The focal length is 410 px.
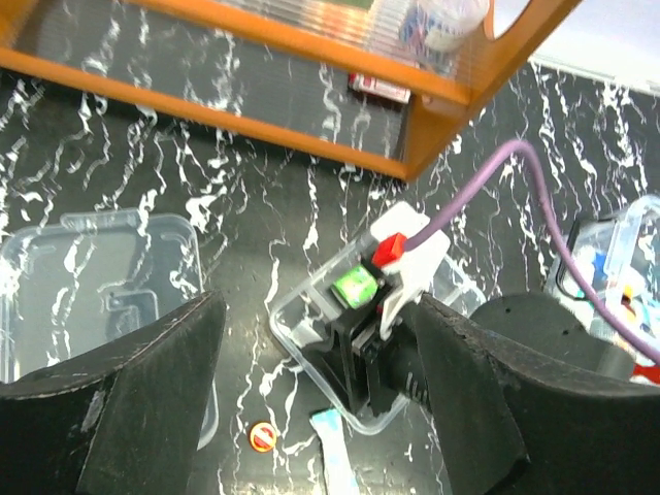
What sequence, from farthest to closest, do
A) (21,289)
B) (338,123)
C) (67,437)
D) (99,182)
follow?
(338,123), (99,182), (21,289), (67,437)

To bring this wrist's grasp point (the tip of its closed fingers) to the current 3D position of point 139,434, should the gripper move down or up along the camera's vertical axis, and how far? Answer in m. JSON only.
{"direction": "down", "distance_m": 0.019}

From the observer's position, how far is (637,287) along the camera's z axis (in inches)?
19.62

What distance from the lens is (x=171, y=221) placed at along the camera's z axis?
1.357 ft

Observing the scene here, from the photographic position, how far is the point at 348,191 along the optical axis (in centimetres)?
48.3

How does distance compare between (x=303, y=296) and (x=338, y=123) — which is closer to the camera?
(x=303, y=296)

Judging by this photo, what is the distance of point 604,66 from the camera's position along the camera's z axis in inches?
25.93

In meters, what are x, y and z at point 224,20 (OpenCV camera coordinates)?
(-0.079, -0.186, 0.323)

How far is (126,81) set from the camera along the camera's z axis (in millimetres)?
461

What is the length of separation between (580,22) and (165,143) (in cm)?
62.8

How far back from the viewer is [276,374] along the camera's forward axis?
1.310 ft

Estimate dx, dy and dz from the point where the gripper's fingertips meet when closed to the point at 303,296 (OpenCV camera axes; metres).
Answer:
(-0.018, 0.030, 0.281)

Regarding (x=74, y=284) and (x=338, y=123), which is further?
(x=338, y=123)

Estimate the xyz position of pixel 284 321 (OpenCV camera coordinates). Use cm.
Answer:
(-3.9, 7.3, 41.7)

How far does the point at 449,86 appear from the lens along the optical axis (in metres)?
0.354

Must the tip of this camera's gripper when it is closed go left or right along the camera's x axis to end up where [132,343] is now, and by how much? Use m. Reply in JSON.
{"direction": "left", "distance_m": 0.042}

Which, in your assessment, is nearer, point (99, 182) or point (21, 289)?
point (21, 289)

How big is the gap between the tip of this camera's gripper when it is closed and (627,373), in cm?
13.6

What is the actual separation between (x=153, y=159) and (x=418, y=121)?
311 millimetres

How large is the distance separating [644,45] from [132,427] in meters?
0.858

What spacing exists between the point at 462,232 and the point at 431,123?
14.1cm

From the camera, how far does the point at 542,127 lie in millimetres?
591

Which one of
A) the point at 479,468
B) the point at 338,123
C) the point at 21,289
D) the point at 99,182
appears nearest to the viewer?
the point at 479,468

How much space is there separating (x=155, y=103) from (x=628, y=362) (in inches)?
18.19

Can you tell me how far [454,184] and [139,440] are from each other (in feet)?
1.649

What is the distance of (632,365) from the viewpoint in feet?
0.561

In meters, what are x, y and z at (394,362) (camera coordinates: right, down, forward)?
(0.050, 0.077, 0.278)
